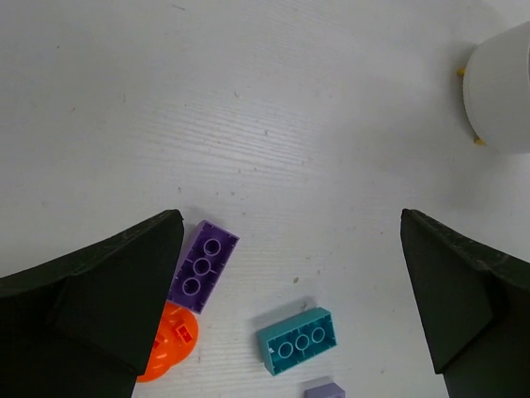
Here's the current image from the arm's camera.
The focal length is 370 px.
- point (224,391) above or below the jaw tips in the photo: below
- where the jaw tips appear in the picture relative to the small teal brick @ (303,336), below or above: above
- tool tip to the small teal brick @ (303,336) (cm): 20.6
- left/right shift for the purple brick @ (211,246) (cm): left by 6.5
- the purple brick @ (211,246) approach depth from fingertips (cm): 5.6
